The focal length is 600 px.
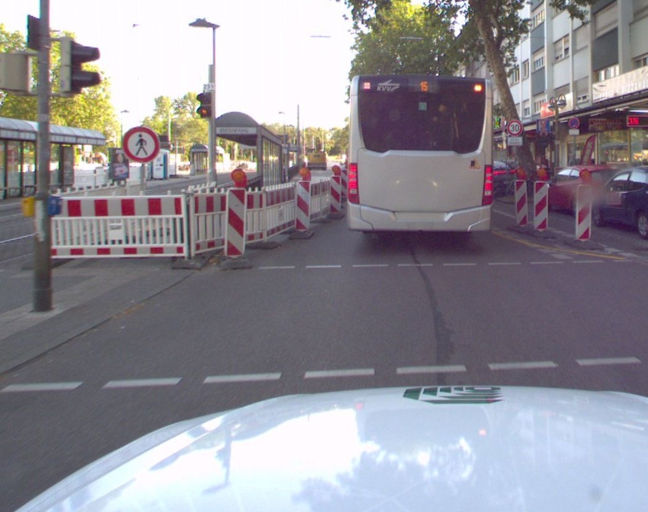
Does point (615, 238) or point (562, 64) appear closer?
point (615, 238)

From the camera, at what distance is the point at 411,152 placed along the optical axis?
965 centimetres

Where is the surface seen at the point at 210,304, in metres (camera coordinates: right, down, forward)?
(-1.16, 0.49, 7.18)

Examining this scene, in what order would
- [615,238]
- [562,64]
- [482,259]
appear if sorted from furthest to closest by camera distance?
[562,64], [615,238], [482,259]

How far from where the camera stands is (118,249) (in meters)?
9.84

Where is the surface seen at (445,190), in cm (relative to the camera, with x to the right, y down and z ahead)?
(205, -105, 968)

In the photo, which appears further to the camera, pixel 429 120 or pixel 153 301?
pixel 429 120

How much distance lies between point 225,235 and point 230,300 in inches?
125

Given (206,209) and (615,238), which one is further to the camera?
(615,238)

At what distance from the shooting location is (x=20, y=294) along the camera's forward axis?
8091 millimetres

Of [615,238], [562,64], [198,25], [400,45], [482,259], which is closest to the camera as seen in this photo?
[482,259]

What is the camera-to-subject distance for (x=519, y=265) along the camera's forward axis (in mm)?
8815

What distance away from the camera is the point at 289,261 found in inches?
386

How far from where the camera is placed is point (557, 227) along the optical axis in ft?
45.1

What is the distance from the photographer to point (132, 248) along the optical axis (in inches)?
386

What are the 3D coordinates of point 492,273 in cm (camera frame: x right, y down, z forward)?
(239, 26, 815)

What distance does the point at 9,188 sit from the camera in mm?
25511

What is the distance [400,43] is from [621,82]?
3716cm

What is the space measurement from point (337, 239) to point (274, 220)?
4.29 ft

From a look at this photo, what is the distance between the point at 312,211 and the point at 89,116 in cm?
7435

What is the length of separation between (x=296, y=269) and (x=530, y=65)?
33304mm

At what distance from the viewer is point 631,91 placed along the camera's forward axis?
18.9 m

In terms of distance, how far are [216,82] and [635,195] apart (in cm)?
949
